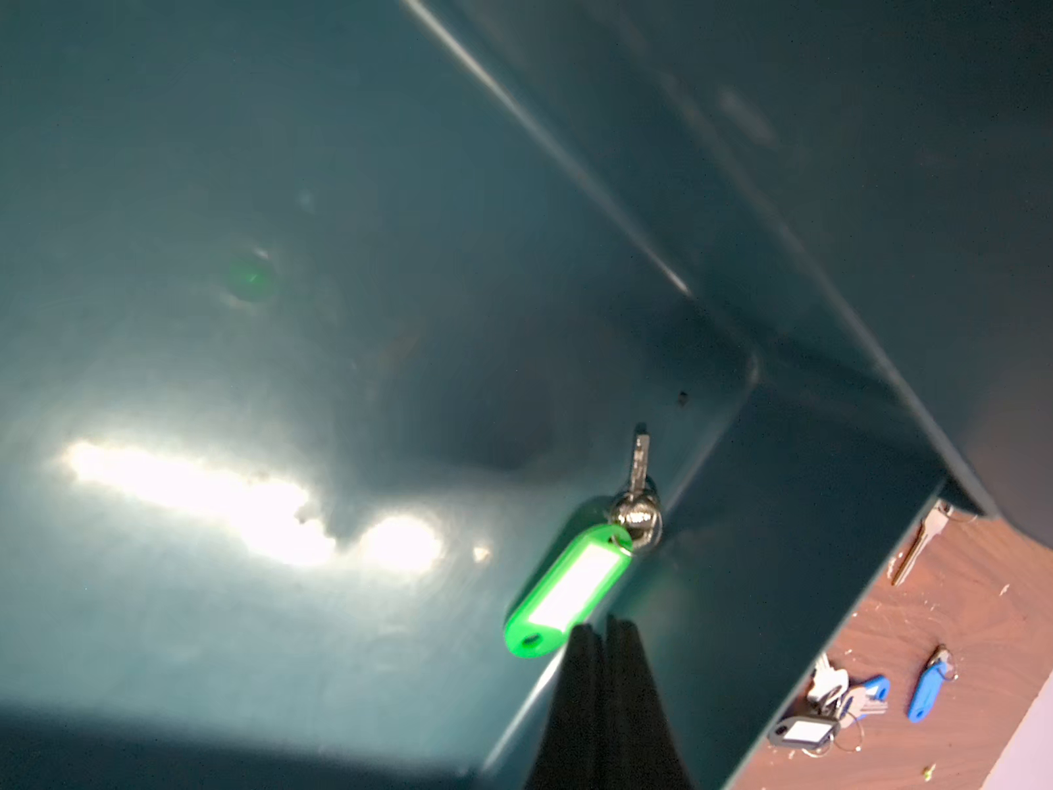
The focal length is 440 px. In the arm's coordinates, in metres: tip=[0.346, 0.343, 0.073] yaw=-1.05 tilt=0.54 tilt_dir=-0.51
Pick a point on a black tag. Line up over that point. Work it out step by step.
Black tag: pixel (799, 732)
Going straight down, the gripper lands at: (509, 539)
Offset right in the picture ≈ 0.168 m
Offset up in the picture ≈ -0.153 m
Picture right, in the arm's axes = (cos(yaw), sin(yaw)) = (cos(-1.05), sin(-1.05)) = (0.498, -0.867)
Picture up, in the arm's axes = (-sin(yaw), cos(yaw)) = (0.867, 0.498)
Move = offset right * picture right + offset up * picture up = 0.168 * (0.498, -0.867) + (-0.153) * (0.867, 0.498) = (-0.049, -0.222) m
New position = tip + move = (0.346, 0.343) + (-0.049, -0.222) = (0.297, 0.121) m
Length of the move = sqrt((-0.049)^2 + (-0.222)^2) = 0.227 m
Lined up before moving (within 0.02 m)? 0.227 >= 0.02, so no
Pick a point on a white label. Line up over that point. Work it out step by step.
White label: pixel (568, 592)
Going straight down, the gripper lands at: (509, 539)
Offset right in the picture ≈ 0.018 m
Offset up in the picture ≈ -0.019 m
Picture right, in the arm's axes = (cos(yaw), sin(yaw)) = (cos(-1.05), sin(-1.05)) = (0.498, -0.867)
Picture up, in the arm's axes = (-sin(yaw), cos(yaw)) = (0.867, 0.498)
Move = offset right * picture right + offset up * picture up = 0.018 * (0.498, -0.867) + (-0.019) * (0.867, 0.498) = (-0.008, -0.025) m
New position = tip + move = (0.346, 0.343) + (-0.008, -0.025) = (0.338, 0.318) m
Length of the move = sqrt((-0.008)^2 + (-0.025)^2) = 0.026 m
Lined up before moving (within 0.02 m)? 0.026 >= 0.02, so no
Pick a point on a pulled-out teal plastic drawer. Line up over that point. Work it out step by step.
Pulled-out teal plastic drawer: pixel (209, 342)
Going straight down, the gripper lands at: (509, 539)
Offset right in the picture ≈ -0.065 m
Offset up in the picture ≈ 0.060 m
Picture right, in the arm's axes = (cos(yaw), sin(yaw)) = (cos(-1.05), sin(-1.05)) = (0.498, -0.867)
Picture up, in the arm's axes = (-sin(yaw), cos(yaw)) = (0.867, 0.498)
Move = offset right * picture right + offset up * picture up = -0.065 * (0.498, -0.867) + 0.060 * (0.867, 0.498) = (0.020, 0.086) m
New position = tip + move = (0.346, 0.343) + (0.020, 0.086) = (0.366, 0.429) m
Length of the move = sqrt(0.020^2 + 0.086^2) = 0.088 m
Lined up before moving (within 0.02 m)? 0.088 >= 0.02, so no
